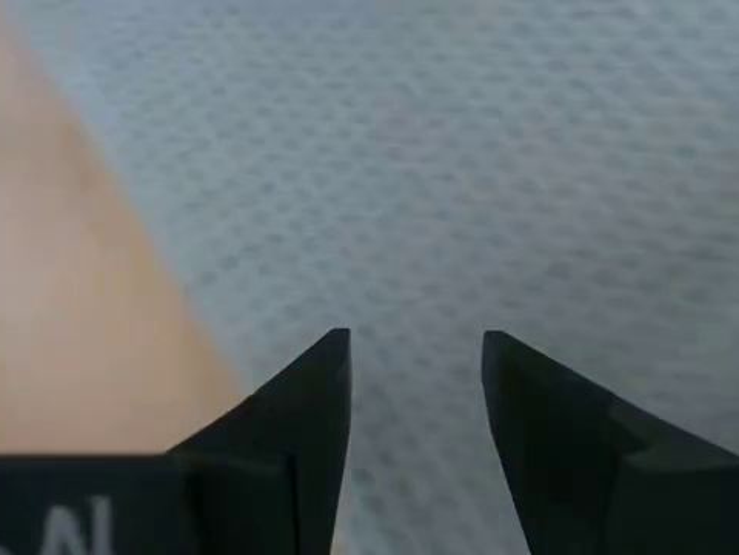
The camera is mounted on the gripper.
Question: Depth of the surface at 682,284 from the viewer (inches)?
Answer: 4.4 in.

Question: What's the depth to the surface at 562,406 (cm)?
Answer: 7.6 cm.

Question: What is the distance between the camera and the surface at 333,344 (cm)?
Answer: 9.6 cm.

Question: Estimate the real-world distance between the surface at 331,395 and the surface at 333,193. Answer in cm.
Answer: 7.2 cm.

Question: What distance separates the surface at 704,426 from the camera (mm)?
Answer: 107 mm.

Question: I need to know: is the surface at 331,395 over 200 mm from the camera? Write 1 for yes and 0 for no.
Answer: 0

